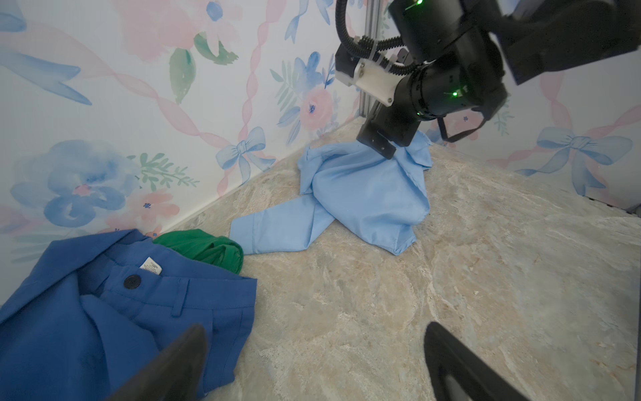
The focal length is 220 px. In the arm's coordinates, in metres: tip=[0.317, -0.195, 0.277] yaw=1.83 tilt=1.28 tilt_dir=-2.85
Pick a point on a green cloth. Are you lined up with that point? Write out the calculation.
Green cloth: at (201, 247)
Going straight down, the gripper lands: below the image
Error right in the image ≈ -0.210 m
Error up in the image ≈ 0.200 m
Image right, in the arm's axes = (cos(yaw), sin(yaw)) = (cos(1.83), sin(1.83)) = (-0.256, 0.967)
Image up, in the arm's axes = (-sin(yaw), cos(yaw)) = (-0.967, -0.256)
Move = error right × image right + error up × image up = -0.210 × (-0.256, 0.967) + 0.200 × (-0.967, -0.256) = (-0.140, -0.254) m
Goal = tip + move = (0.317, -0.195) + (-0.140, -0.254) = (0.177, -0.449) m
Length of the move = √((-0.140)² + (-0.254)²) = 0.290 m
Lined up (within 0.02 m)? 0.290 ≥ 0.02, so no
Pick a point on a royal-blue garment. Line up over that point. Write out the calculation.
Royal-blue garment: at (87, 322)
Going straight down, the gripper lands: below the image
Error right in the image ≈ -0.302 m
Error up in the image ≈ 0.080 m
Image right, in the arm's axes = (cos(yaw), sin(yaw)) = (cos(1.83), sin(1.83)) = (-0.256, 0.967)
Image up, in the arm's axes = (-sin(yaw), cos(yaw)) = (-0.967, -0.256)
Move = error right × image right + error up × image up = -0.302 × (-0.256, 0.967) + 0.080 × (-0.967, -0.256) = (0.000, -0.313) m
Goal = tip + move = (0.317, -0.195) + (0.000, -0.313) = (0.317, -0.508) m
Length of the move = √(0.000² + (-0.313)²) = 0.313 m
Lined up before the move (within 0.02 m)? 0.313 ≥ 0.02, so no
